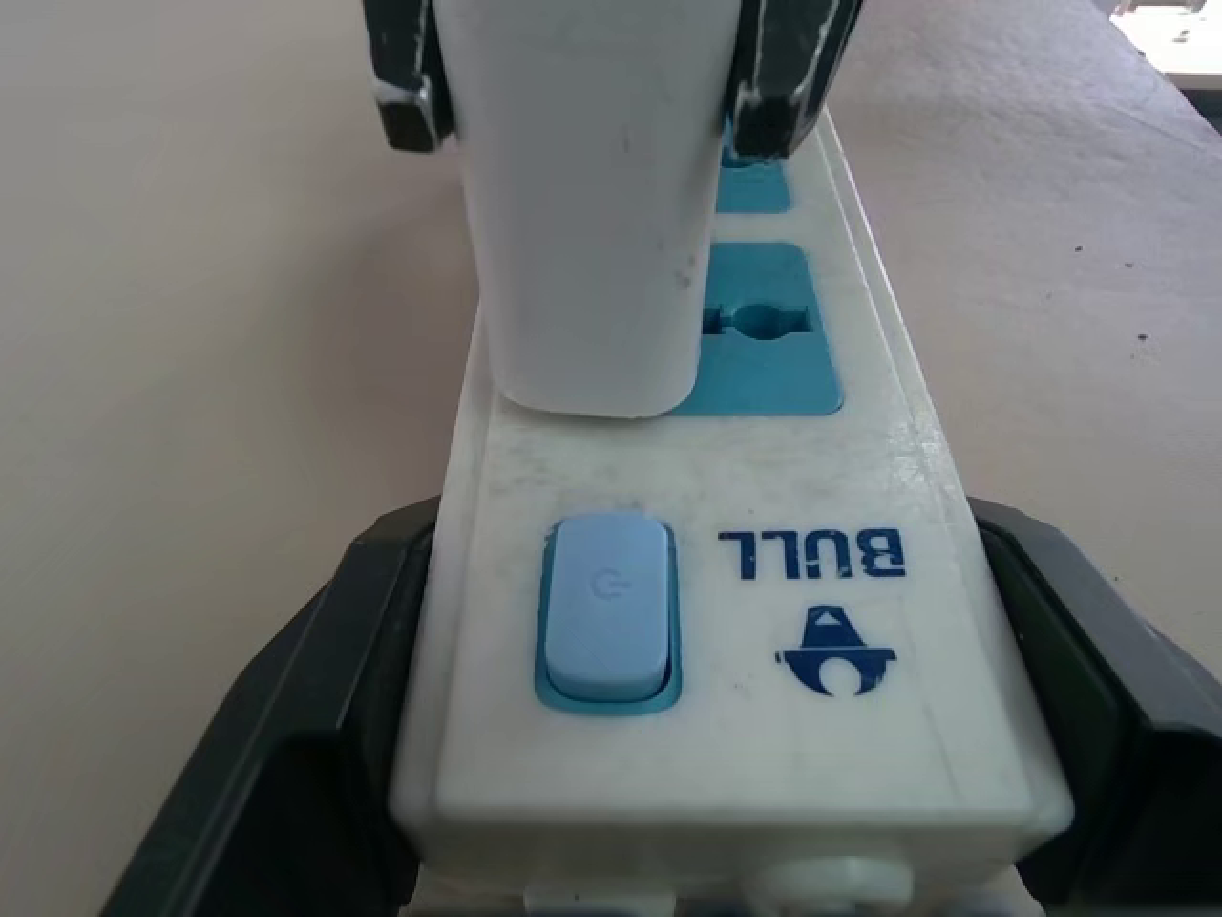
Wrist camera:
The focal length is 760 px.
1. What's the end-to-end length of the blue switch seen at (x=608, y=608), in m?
Estimated 0.019 m.
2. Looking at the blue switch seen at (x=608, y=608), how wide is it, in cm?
It's about 1.2 cm across.
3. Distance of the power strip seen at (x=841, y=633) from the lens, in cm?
Close to 7.1 cm.
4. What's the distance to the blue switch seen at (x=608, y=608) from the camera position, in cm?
I'd say 7.0 cm.
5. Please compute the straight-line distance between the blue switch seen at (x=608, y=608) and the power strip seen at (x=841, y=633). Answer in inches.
The distance is about 0.9 in.
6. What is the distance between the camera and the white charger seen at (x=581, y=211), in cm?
Around 6.9 cm.
